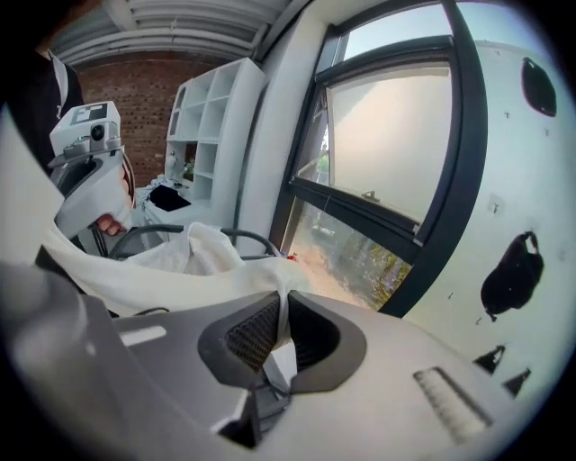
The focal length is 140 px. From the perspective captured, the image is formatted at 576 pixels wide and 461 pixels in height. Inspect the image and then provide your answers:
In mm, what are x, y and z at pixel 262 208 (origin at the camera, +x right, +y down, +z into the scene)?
(-190, -124, 998)

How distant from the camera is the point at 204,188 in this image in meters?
1.046

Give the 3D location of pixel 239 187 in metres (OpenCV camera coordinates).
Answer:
(-0.405, -0.315, 1.092)

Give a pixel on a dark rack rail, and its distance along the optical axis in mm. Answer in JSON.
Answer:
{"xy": [238, 233], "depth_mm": 460}

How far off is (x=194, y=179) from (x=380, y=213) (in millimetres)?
1252

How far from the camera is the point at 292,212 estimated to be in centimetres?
110.3

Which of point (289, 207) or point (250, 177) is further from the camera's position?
point (289, 207)

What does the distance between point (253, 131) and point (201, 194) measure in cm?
68.3

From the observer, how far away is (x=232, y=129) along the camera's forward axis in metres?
0.778

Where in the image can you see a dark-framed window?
(396,234)

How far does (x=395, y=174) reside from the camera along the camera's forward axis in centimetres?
52.5

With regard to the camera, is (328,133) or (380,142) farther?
(328,133)

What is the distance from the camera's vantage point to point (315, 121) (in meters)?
0.791

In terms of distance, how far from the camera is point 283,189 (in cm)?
97.9

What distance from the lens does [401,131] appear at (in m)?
0.436

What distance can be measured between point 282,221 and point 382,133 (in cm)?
88.8

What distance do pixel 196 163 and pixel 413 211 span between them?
1408 mm

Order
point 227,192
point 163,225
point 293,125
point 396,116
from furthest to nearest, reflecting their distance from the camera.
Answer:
point 227,192 → point 293,125 → point 396,116 → point 163,225

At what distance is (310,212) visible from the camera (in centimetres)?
107.2
